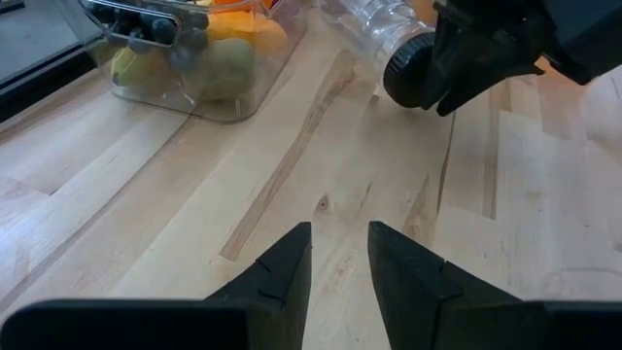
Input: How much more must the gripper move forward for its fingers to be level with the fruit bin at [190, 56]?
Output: Around 16.6 centimetres forward.
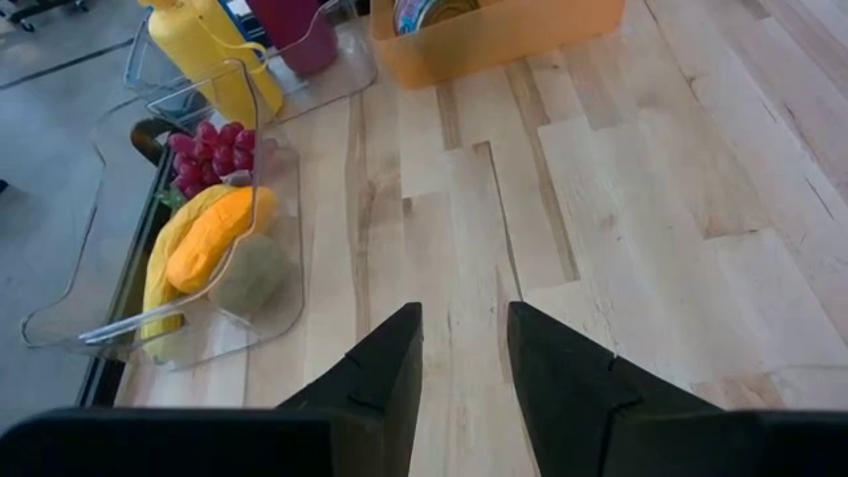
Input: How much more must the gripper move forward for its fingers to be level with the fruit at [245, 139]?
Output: Around 34.5 centimetres forward.
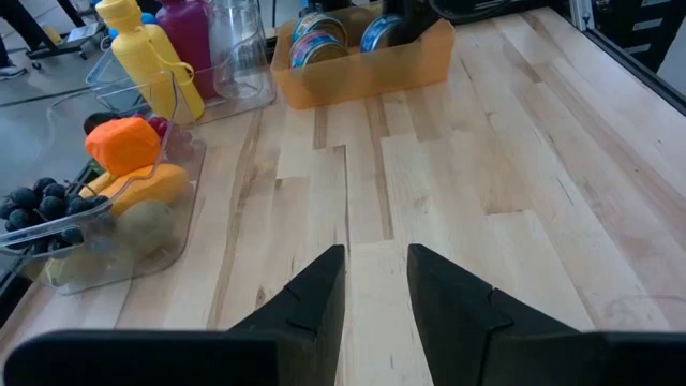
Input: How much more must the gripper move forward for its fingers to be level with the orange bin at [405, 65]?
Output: Around 40.7 centimetres forward.
